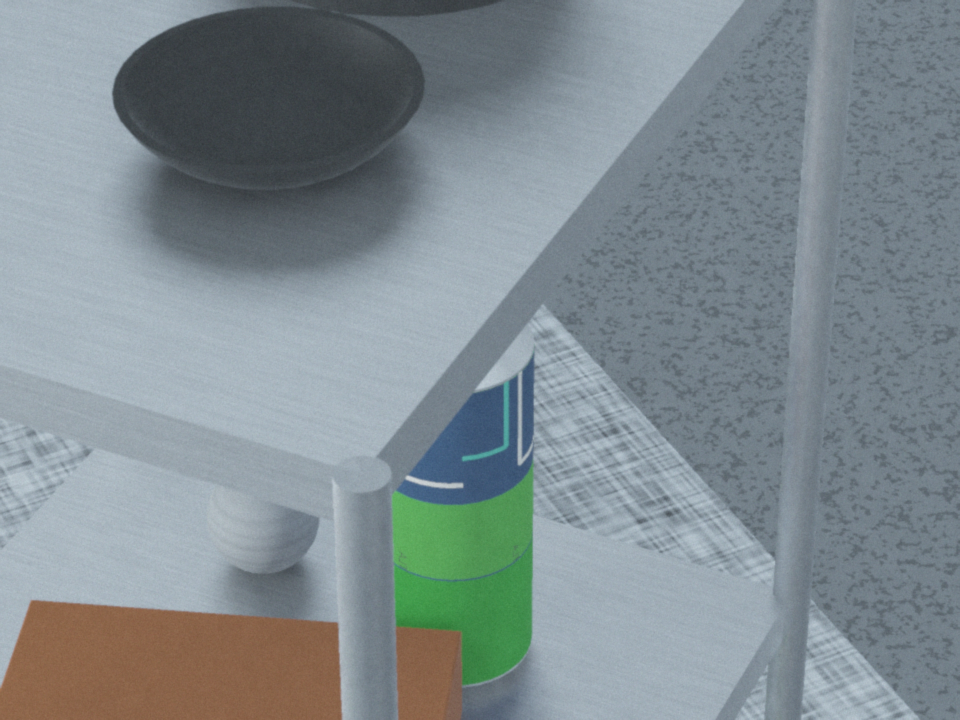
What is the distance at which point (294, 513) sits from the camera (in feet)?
3.603

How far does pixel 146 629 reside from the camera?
104.2 cm

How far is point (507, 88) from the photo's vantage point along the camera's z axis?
84.7 centimetres

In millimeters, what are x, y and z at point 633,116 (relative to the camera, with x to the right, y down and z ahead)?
(41, -64, 835)

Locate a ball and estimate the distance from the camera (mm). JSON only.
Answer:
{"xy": [258, 531], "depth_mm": 1095}

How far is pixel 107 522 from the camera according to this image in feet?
3.750

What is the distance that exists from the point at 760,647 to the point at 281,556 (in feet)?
0.555

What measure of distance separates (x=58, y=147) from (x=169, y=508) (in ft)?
1.125

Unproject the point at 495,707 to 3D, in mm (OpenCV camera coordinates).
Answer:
(5, 117, 1064)

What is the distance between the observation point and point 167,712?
1010 millimetres

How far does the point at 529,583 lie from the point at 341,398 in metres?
0.335

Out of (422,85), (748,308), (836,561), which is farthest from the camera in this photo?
(748,308)

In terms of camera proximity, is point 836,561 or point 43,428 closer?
point 43,428

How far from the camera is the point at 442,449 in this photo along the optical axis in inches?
39.55

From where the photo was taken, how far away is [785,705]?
3.720 feet

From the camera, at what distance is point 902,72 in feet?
10.765

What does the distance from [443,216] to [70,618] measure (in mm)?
304

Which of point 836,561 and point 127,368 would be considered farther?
point 836,561
